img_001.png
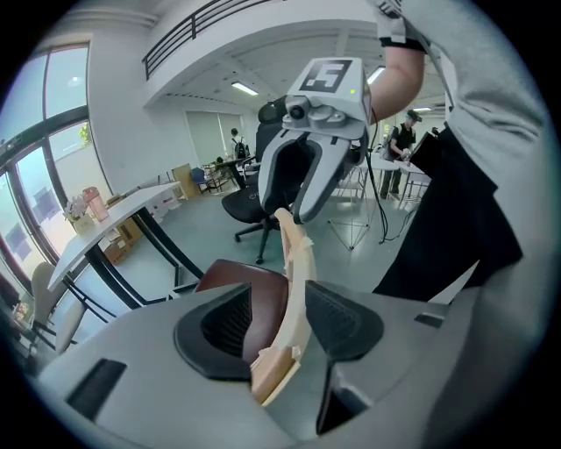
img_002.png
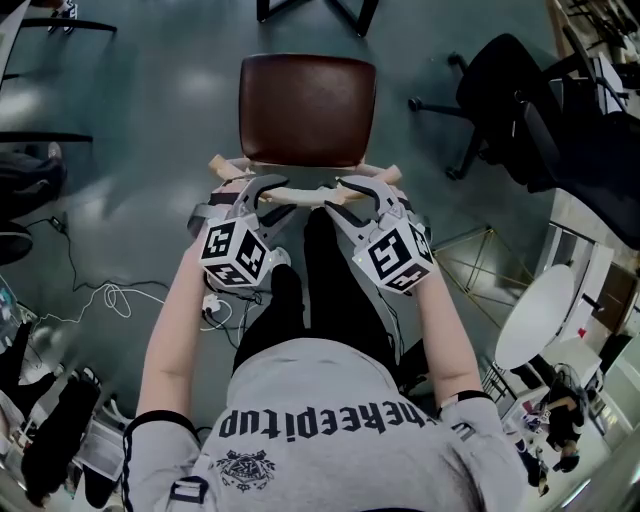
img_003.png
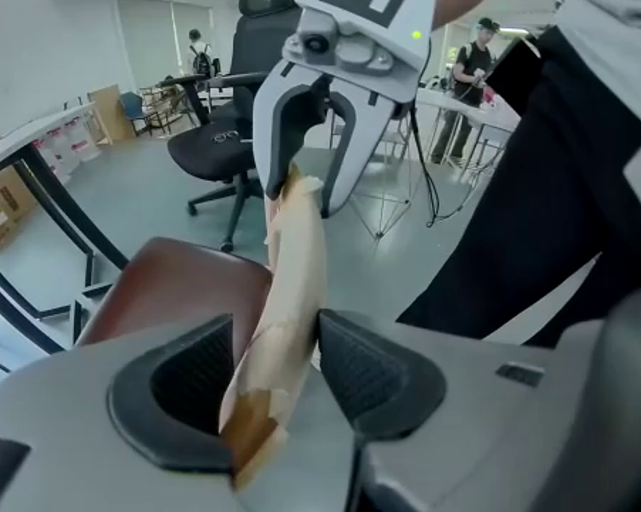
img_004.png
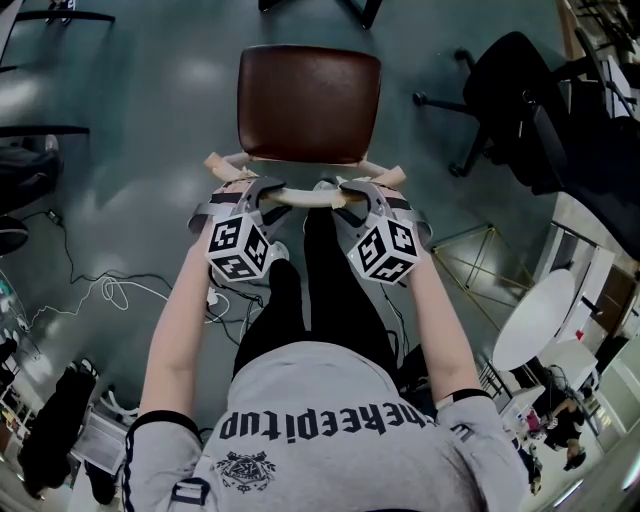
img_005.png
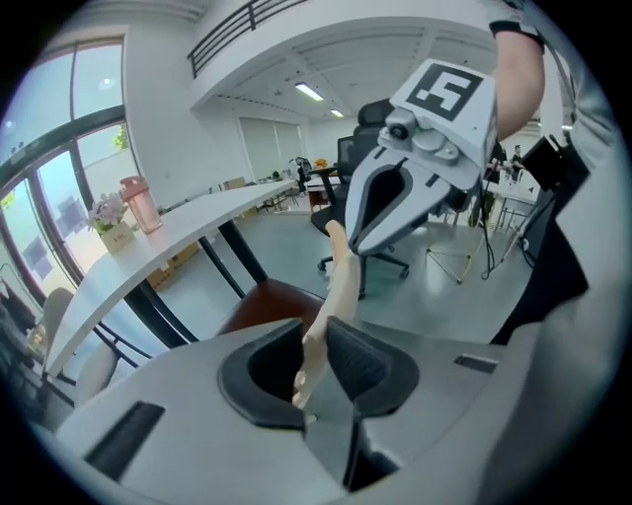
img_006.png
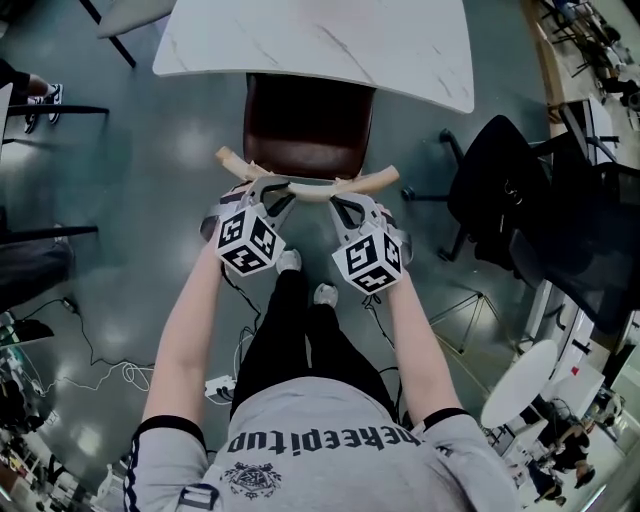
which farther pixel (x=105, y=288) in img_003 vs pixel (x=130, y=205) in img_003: Pixel (x=130, y=205) in img_003.
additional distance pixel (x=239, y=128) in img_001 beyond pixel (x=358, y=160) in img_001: 491 centimeters.
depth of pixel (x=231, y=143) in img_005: 264 centimeters.
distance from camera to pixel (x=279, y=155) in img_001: 16 centimeters.
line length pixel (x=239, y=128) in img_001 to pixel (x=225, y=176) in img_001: 305 centimeters.
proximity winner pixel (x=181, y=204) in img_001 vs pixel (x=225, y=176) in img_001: Pixel (x=181, y=204) in img_001.
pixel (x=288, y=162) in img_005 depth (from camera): 483 centimeters.
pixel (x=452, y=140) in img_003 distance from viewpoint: 189 centimeters.
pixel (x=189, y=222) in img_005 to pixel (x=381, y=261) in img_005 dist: 122 centimeters.
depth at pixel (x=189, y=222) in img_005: 27 centimeters.
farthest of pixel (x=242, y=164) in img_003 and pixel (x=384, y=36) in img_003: Pixel (x=242, y=164) in img_003.
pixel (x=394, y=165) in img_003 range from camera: 166 centimeters.
